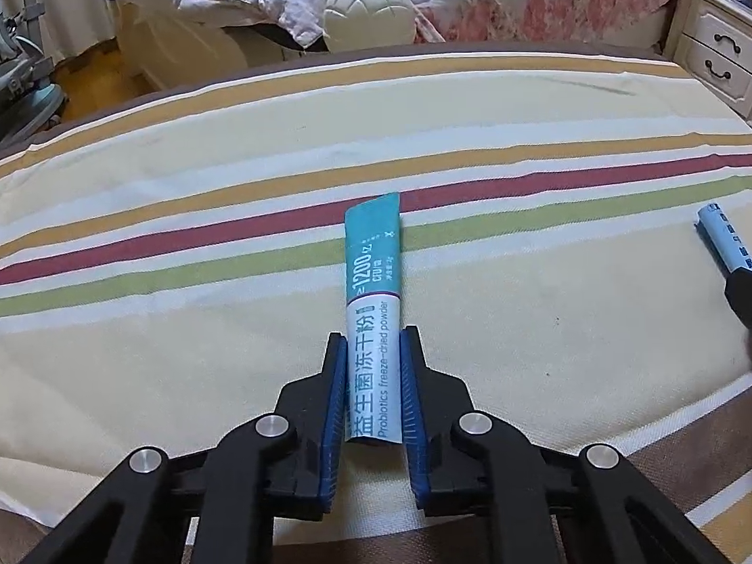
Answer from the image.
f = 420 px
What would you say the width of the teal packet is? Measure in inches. 0.6 inches wide.
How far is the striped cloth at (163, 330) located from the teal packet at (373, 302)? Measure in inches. ~3.0 inches
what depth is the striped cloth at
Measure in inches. Looks like 5.2 inches.
